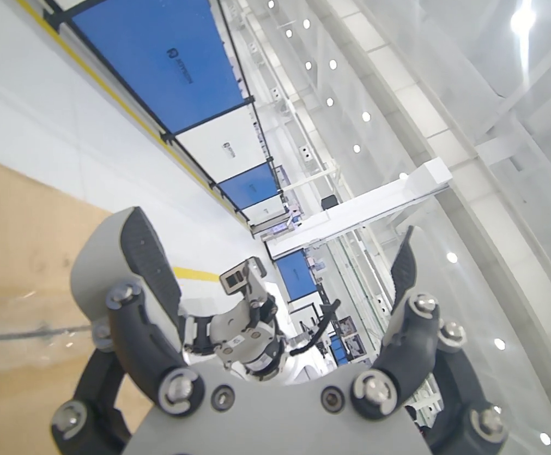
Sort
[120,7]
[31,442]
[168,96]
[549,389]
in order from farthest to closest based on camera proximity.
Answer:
1. [549,389]
2. [168,96]
3. [120,7]
4. [31,442]

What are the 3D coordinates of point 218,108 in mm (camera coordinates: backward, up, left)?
(-2826, 1328, 636)

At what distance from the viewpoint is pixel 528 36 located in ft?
9.276

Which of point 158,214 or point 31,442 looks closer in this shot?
point 31,442

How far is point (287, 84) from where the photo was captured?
664.3 cm

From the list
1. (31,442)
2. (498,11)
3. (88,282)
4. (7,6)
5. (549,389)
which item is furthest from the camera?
(549,389)

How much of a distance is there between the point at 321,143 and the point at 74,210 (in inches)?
272.05

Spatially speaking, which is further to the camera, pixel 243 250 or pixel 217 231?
pixel 243 250

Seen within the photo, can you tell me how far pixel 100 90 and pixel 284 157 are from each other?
4.856 m

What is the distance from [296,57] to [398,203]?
473.5 centimetres

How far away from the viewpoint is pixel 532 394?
4.671 m

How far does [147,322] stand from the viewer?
75 millimetres

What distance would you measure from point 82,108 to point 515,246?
6284mm

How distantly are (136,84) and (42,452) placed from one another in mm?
2793

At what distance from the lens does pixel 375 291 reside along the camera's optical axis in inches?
272.38

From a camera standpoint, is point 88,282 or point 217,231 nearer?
point 88,282

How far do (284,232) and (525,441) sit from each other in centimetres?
684.8

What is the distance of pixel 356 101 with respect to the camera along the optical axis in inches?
222.51

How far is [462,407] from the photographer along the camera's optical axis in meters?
0.067

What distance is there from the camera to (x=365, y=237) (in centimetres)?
713.0

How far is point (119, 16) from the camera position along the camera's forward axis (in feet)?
5.659

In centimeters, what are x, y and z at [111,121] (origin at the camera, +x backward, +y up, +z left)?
(-201.9, 85.2, 131.9)

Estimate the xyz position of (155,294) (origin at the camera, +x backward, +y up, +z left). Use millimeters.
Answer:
(-86, -22, 39)
